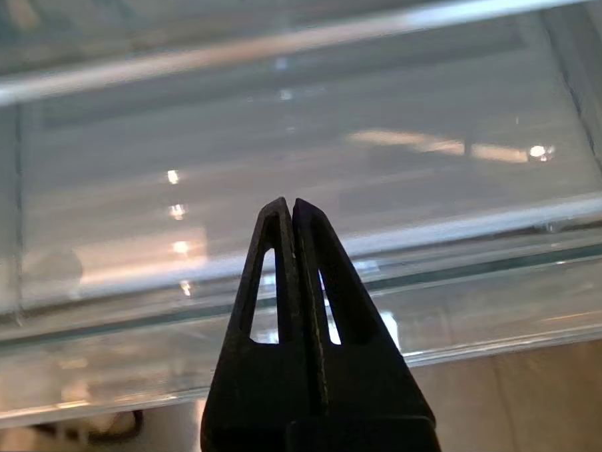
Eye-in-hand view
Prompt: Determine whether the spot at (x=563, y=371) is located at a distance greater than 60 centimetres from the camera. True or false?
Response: true

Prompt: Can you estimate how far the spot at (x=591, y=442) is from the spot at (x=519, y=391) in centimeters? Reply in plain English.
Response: About 16.7 centimetres.

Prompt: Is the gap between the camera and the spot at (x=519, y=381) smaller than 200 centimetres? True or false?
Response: true

